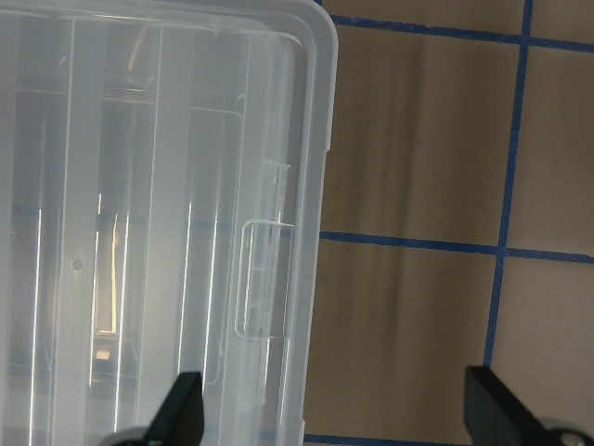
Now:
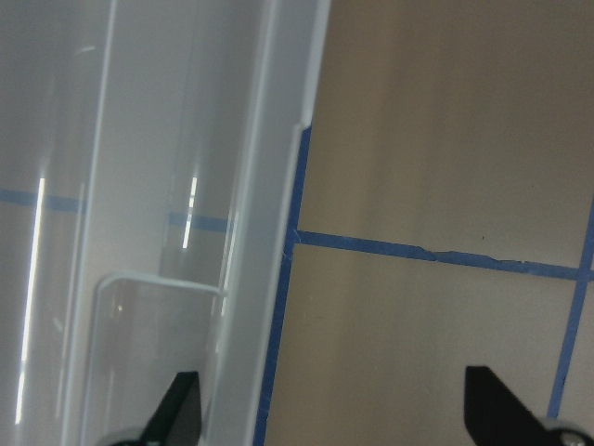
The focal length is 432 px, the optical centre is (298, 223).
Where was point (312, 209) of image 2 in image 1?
[515, 233]
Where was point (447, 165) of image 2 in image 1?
out of view
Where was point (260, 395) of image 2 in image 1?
[484, 359]
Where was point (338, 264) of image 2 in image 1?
[533, 268]
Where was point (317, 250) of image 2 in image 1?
[519, 260]
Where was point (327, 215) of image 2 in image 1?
[524, 236]
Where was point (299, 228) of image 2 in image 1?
[507, 246]
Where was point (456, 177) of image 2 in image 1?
out of view
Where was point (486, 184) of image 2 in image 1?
out of view
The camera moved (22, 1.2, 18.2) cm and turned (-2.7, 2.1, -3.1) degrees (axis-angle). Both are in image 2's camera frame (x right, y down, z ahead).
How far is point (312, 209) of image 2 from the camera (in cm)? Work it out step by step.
Match in image 1: (515, 233)
Lens distortion: small
Corrected for the turn = (515, 233) rotated by (2.7, -2.1, 3.1) degrees = (495, 224)
Disparity in x = 495 - 312 = 183 px
Pixels from centre = 495 - 298 = 197 px
Depth = (focal length · move right - pixels from centre · move ahead) / disparity = (432 · 22 - 197 · 18.2) / 183 = (9504 - 3585.4) / 183 = 5918.6 / 183 = 32.3 cm
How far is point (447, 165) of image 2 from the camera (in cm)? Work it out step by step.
Match in image 1: out of view, so can't triangulate
Estimated depth ≈ 32.6 cm
